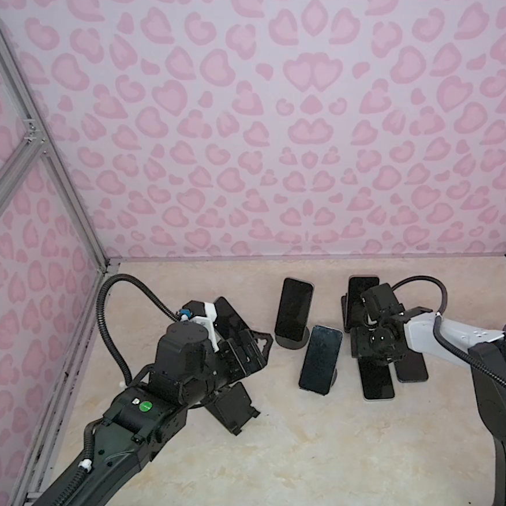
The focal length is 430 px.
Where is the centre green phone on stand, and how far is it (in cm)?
(323, 349), 94.0 cm
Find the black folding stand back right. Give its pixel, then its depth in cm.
(346, 326), 107.4 cm
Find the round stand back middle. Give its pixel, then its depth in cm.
(289, 343), 103.5 cm
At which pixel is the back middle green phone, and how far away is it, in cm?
(295, 296), 96.8 cm
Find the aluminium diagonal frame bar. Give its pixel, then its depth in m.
(32, 152), 0.883 m
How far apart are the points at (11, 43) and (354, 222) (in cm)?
84.6
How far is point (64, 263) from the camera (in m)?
1.074
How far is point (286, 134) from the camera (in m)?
0.991
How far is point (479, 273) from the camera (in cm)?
120.9
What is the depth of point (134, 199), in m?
1.110
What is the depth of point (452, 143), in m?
1.011
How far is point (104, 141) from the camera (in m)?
0.980
